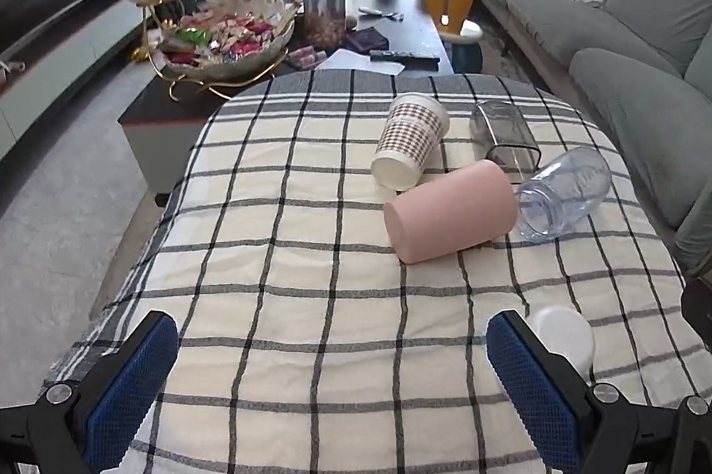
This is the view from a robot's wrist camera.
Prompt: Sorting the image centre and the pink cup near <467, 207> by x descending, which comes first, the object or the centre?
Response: the object

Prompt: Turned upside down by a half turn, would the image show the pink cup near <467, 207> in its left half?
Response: yes

